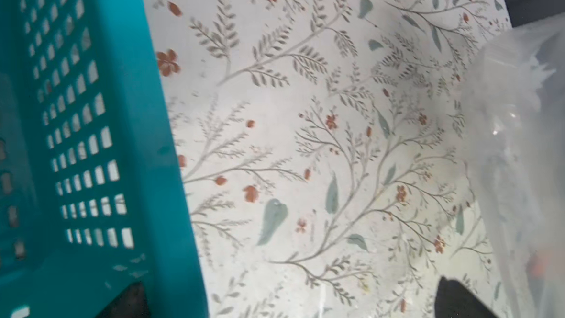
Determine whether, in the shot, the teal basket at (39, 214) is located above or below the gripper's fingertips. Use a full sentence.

The teal basket at (39, 214) appears above the gripper's fingertips in the shot.

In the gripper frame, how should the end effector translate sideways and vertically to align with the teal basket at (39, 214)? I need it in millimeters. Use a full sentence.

To line the gripper up with the teal basket at (39, 214) in its own frame, it should move 124 millimeters left and 25 millimeters down.

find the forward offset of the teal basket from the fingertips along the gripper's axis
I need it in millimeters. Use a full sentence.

In the pointing direction, the distance still to close between the jaws and the teal basket is 62 millimeters.

